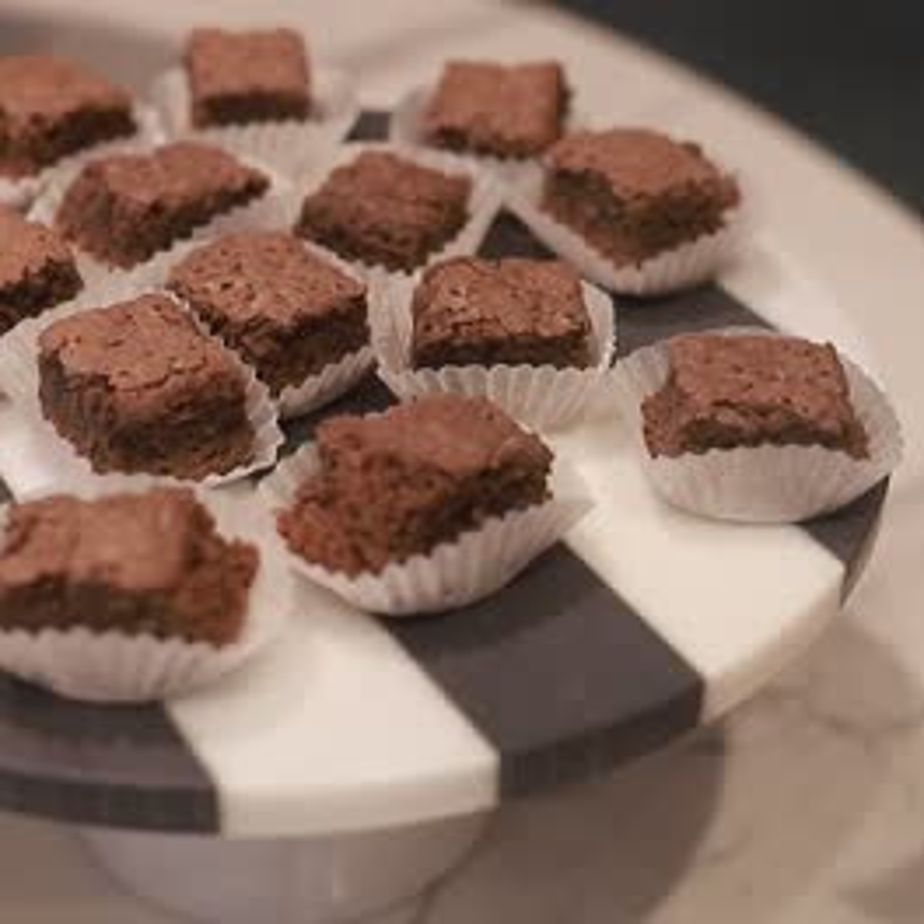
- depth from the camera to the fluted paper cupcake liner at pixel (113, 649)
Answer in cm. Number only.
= 69.0
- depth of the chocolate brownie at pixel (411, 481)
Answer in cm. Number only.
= 72.1
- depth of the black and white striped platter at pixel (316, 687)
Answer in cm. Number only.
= 70.7
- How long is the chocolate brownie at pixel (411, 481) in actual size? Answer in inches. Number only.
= 2.3
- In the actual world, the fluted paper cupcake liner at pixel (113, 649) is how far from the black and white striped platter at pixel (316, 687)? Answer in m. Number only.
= 0.044
